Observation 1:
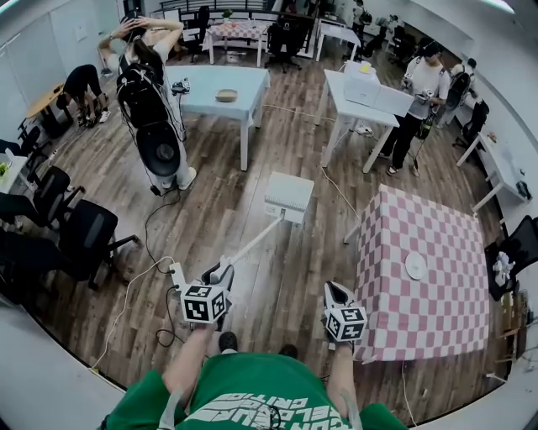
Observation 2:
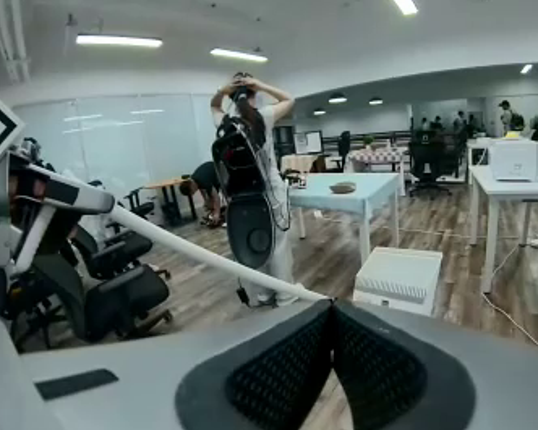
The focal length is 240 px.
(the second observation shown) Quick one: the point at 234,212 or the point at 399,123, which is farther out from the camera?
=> The point at 399,123
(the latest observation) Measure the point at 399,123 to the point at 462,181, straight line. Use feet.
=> About 7.0 feet
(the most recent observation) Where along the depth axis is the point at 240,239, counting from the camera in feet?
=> About 5.1 feet
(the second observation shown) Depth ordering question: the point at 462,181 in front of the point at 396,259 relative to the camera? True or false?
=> False
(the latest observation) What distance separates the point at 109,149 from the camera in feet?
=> About 12.5 feet
